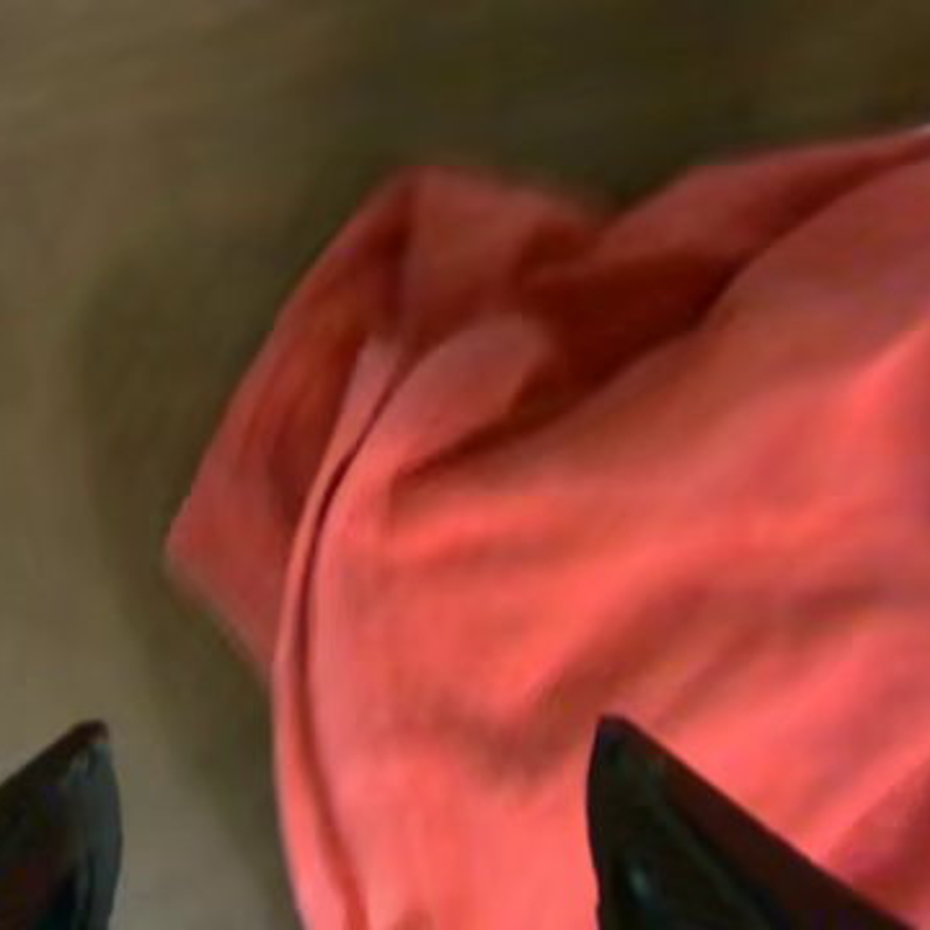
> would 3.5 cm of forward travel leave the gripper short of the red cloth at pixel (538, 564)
yes
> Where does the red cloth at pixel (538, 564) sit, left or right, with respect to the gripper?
right
